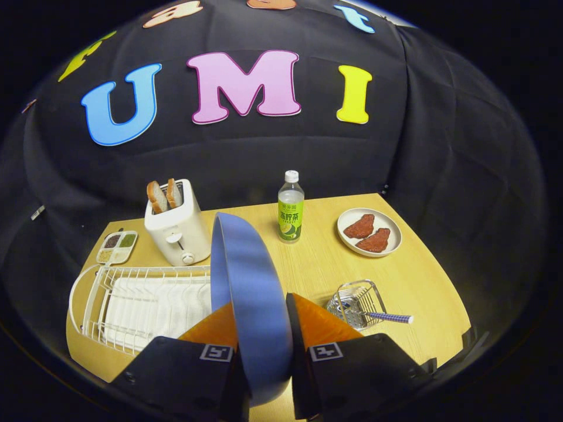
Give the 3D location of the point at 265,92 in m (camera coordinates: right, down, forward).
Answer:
(-0.042, -0.415, 0.480)

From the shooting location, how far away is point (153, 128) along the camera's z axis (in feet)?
1.461

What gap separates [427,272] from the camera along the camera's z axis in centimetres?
38.9

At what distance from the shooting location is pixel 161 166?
0.537 metres

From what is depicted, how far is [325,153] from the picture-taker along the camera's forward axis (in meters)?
0.682

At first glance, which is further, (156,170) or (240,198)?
(240,198)

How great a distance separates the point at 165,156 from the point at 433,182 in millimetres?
1092

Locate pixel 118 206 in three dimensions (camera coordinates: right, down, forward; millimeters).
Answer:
(-649, -30, 565)

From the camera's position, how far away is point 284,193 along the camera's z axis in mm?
424

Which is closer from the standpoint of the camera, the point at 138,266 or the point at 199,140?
the point at 138,266

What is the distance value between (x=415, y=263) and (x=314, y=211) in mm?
365

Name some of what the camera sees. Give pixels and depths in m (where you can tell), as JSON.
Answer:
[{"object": "blue plate", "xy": [250, 281]}, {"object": "wire basket", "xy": [357, 302]}, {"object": "table", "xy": [419, 281], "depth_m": 0.370}]

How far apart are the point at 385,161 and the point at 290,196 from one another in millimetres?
645

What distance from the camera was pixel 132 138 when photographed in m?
0.433

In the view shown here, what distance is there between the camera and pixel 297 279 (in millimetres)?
407

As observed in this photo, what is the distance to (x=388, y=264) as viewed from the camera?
428mm

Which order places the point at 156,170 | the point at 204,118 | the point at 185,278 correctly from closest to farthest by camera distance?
the point at 185,278
the point at 204,118
the point at 156,170

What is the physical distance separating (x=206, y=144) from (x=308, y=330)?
61.1 centimetres
